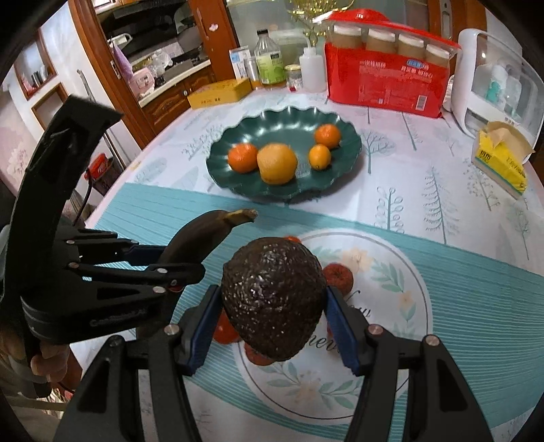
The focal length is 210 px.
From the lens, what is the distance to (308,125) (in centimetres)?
33.7

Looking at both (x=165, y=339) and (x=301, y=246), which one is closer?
(x=165, y=339)

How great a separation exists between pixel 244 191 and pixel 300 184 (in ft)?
0.237

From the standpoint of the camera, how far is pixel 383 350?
0.062m

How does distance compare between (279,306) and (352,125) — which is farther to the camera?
(352,125)

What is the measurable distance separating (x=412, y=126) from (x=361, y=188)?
24.1cm

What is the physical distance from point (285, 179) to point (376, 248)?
0.135m

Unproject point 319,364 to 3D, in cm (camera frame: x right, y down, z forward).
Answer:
(4.2, 11.7, 15.7)

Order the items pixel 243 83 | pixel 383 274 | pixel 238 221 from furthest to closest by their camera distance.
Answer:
pixel 243 83
pixel 383 274
pixel 238 221

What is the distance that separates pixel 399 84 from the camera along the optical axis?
0.284m

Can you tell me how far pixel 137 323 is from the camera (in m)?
0.081

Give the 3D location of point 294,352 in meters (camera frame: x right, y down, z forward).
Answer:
(0.013, 0.067, 0.104)

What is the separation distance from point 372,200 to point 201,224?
0.659 ft

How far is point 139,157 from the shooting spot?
0.446 metres

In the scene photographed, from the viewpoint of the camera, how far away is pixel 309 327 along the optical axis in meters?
0.104

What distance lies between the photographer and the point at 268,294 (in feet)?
0.324

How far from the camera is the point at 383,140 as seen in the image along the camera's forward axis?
296mm
